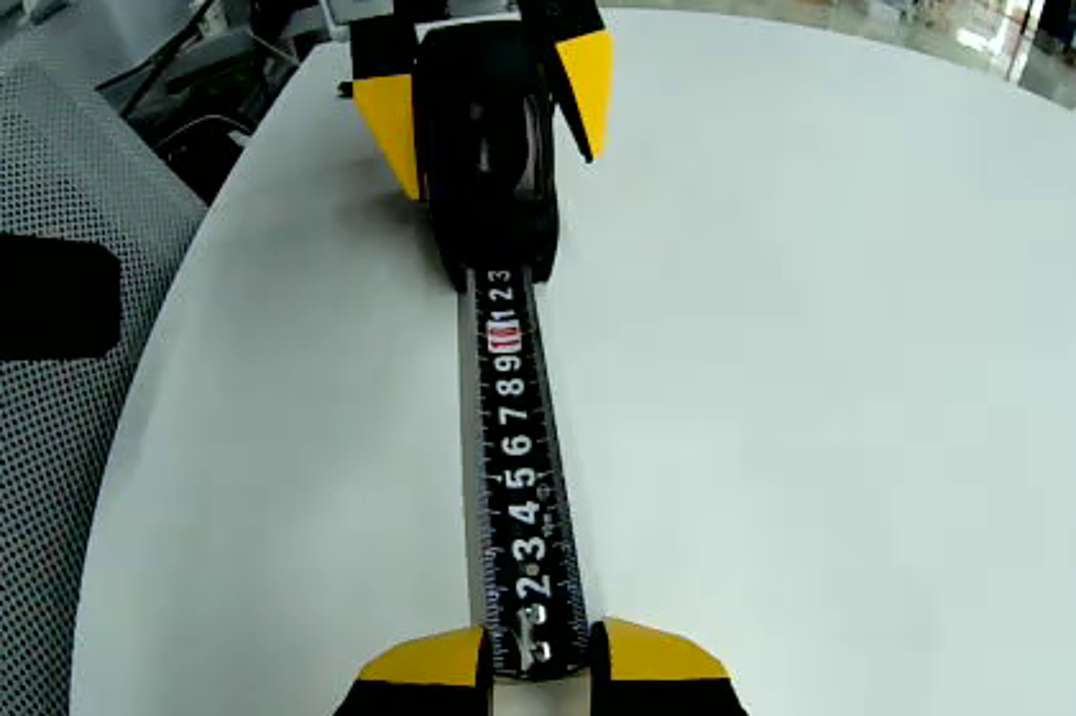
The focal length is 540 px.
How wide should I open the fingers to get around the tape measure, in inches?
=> 0.9 inches
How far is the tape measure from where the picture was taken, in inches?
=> 5.1 inches
